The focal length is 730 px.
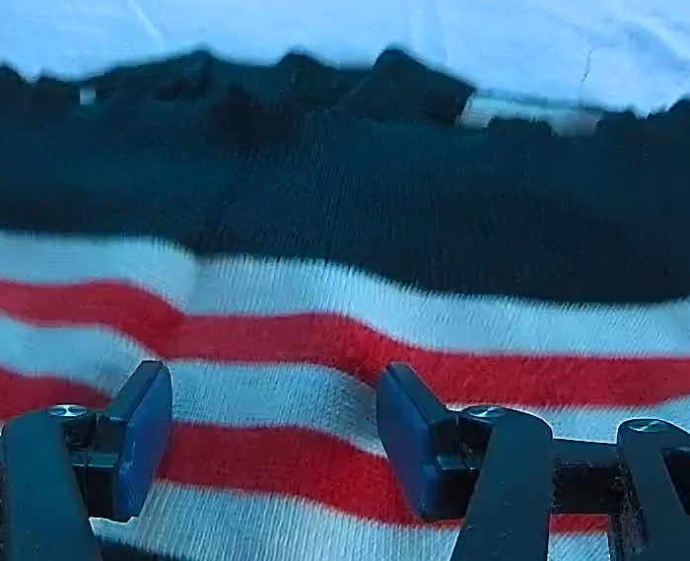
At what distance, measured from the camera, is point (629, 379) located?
0.577 ft

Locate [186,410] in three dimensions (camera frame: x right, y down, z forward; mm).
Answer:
(-36, 30, 166)

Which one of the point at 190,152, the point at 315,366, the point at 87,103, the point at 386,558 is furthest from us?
the point at 87,103

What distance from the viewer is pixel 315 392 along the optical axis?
16.7 centimetres

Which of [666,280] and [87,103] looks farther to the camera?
[87,103]

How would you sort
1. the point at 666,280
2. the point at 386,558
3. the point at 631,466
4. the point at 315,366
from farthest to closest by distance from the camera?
the point at 666,280 → the point at 315,366 → the point at 386,558 → the point at 631,466

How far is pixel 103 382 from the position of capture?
0.559ft

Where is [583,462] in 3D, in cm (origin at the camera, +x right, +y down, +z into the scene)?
(3.0, 2.4, 8.9)

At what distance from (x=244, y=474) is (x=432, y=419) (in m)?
0.06

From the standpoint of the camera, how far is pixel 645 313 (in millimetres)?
192

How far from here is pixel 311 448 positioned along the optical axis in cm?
15.8

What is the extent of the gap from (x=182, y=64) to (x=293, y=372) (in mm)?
183

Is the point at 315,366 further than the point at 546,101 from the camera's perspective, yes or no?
No

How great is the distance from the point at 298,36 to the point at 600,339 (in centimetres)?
21.3

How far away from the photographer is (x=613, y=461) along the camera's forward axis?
8.8 centimetres

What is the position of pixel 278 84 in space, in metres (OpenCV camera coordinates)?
(-0.026, -0.079, 0.289)

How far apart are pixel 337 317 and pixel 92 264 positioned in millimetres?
71

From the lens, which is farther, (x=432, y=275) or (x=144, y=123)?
(x=144, y=123)

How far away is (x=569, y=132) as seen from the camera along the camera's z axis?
0.26m

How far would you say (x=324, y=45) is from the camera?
12.83 inches

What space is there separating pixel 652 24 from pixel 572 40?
55mm

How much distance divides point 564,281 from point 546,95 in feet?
0.40

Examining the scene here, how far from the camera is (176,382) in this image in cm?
17.1
